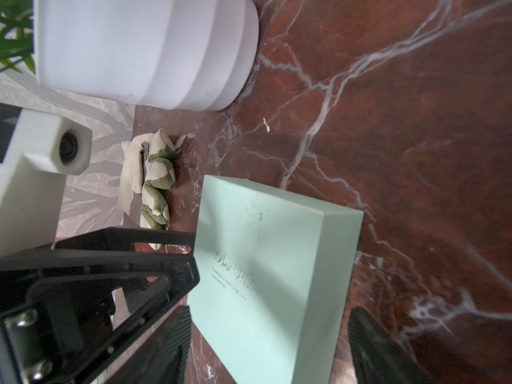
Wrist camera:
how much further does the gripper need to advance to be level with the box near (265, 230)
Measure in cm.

2.0 cm in the pointing direction.

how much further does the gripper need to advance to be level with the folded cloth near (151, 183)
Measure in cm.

20.8 cm in the pointing direction.

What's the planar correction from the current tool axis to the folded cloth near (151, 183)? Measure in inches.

You'd move 6.3 in left and 1.5 in down.

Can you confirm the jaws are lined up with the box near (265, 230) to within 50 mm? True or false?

True

